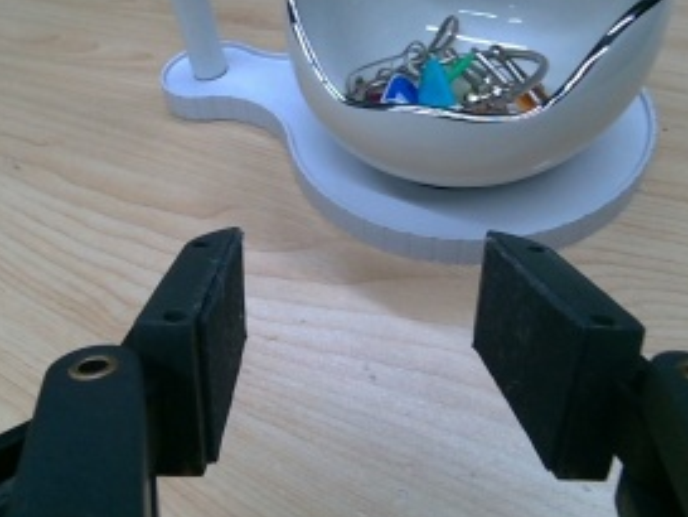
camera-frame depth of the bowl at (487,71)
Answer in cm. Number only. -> 23.9
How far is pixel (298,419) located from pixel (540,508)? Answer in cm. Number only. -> 8.0
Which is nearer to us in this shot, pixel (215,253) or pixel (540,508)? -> pixel (215,253)
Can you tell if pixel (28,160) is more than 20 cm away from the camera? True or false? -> True
